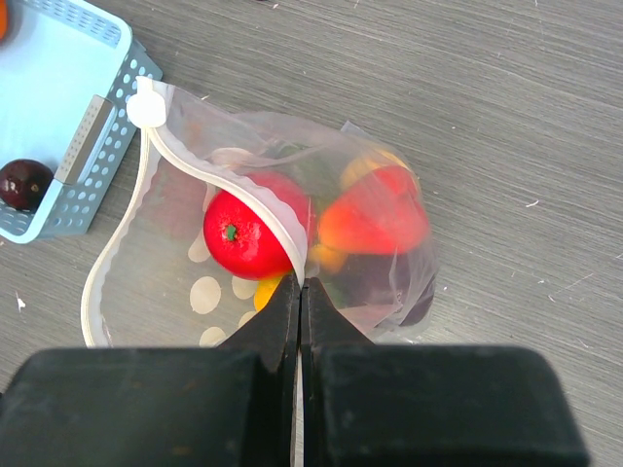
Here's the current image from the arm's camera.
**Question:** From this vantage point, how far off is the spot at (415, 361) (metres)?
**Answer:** 0.034

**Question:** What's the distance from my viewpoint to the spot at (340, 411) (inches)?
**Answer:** 1.3

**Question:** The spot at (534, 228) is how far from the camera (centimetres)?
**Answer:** 35.1

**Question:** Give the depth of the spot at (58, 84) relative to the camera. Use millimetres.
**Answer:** 408

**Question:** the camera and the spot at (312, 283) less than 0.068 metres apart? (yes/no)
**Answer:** No

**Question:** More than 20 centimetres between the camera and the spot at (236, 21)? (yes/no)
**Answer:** Yes

